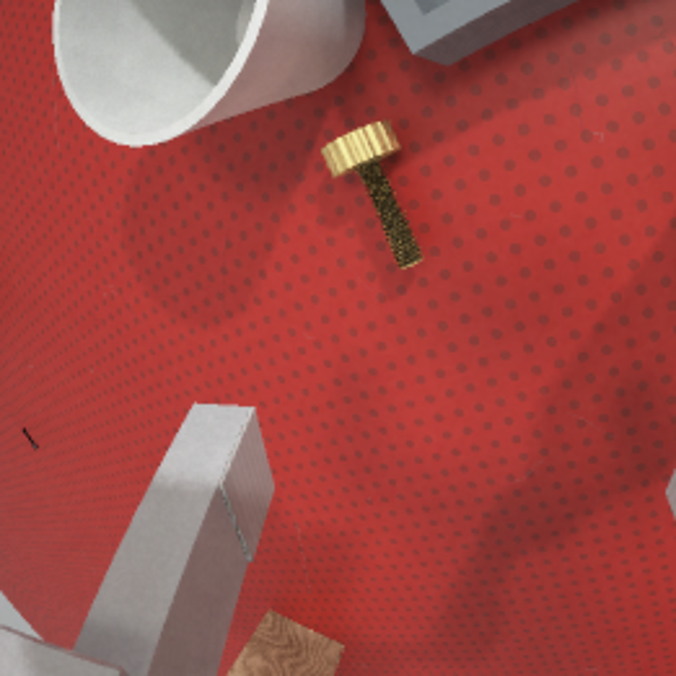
Measure the surface at (540, 630) to the surface at (16, 55), straight line. I need it in m. Round it. Answer in a sentence. The distance of the surface at (540, 630) from the surface at (16, 55) is about 0.43 meters.
Measure the cup at (192, 3) to the bolt at (379, 190), straight line. I need it in m. Round it. Answer in a sentence. The distance of the cup at (192, 3) from the bolt at (379, 190) is about 0.09 meters.
Measure the surface at (37, 236) to the surface at (622, 563), straight line. I need it in m. Round it. Answer in a sentence. The distance of the surface at (37, 236) from the surface at (622, 563) is about 0.36 meters.
Measure the surface at (167, 66) to the surface at (288, 255), straight line. I need it in m. Round it. Answer in a sentence. The distance of the surface at (167, 66) from the surface at (288, 255) is about 0.09 meters.
distance from camera to the surface at (516, 495) in m? Round it. Answer in a sentence. The surface at (516, 495) appears at a camera distance of 0.20 meters.
How far from the camera would you say the cup at (192, 3) is in m? Round it. Answer in a sentence. In this image, the depth of the cup at (192, 3) is roughly 0.15 meters.
How far away from the viewer does the bolt at (379, 190) sit in m? Round it. Answer in a sentence. The depth of the bolt at (379, 190) is 0.16 meters.
Tell which is farther away: the surface at (37, 236) or the surface at (540, 630). Answer in a sentence. As for the surface at (37, 236) and the surface at (540, 630), the farther away is the surface at (37, 236).
